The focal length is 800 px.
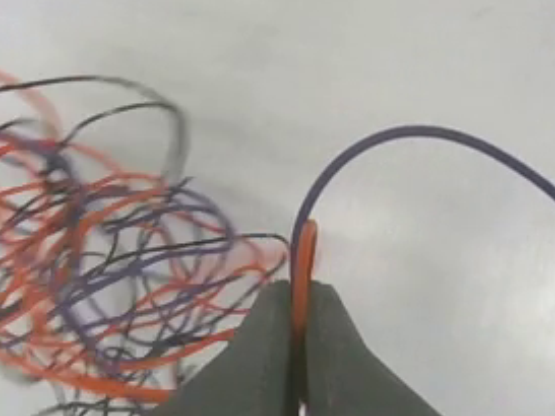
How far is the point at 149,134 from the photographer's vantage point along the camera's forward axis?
1.200 ft

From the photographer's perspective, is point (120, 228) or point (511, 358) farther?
point (120, 228)

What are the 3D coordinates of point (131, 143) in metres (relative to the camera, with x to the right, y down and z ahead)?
(-0.067, -0.031, 0.367)

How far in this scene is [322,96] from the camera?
1.155 ft

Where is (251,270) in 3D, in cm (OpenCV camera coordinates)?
(-1.1, 2.7, 35.3)

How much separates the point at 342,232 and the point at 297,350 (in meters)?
0.234

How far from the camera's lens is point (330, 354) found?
107mm

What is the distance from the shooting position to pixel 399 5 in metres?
0.348

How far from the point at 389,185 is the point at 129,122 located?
0.403 ft

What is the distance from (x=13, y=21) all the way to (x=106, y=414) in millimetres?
191

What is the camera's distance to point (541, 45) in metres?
0.336

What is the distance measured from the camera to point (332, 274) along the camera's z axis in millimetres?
345

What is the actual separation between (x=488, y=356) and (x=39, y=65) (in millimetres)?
244

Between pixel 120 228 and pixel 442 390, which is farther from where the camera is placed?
pixel 120 228

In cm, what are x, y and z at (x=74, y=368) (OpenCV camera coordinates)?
(-9.3, 7.3, 36.5)

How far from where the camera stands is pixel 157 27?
36.9 centimetres

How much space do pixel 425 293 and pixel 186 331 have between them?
108 millimetres

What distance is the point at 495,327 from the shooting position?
0.331m

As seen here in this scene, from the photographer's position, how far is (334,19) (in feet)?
1.160

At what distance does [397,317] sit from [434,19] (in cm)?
13.1

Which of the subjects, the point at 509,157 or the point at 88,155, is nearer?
the point at 509,157
